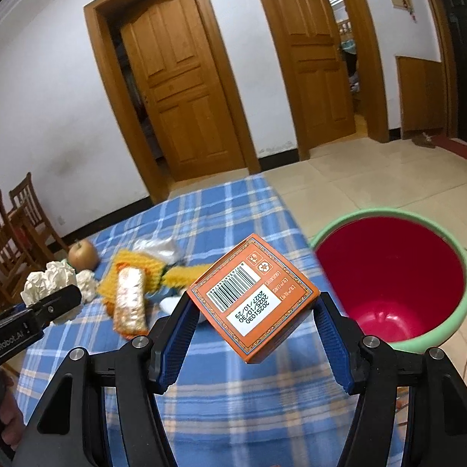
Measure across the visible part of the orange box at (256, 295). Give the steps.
Physical size: about 4.2 cm
Edges: (218, 331), (291, 263)
Size in pixels = sqrt((291 - 218)^2 + (331 - 263)^2) = 100 px
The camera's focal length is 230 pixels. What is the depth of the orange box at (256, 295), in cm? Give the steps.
Depth = focal length * physical size / size in pixels = 230 * 4.2 / 100 = 9.7 cm
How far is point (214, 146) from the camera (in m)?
2.002
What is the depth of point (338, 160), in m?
1.803
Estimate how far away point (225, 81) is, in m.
1.490
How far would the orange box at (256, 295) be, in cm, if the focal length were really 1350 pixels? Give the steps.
Depth = focal length * physical size / size in pixels = 1350 * 4.2 / 100 = 56.7 cm
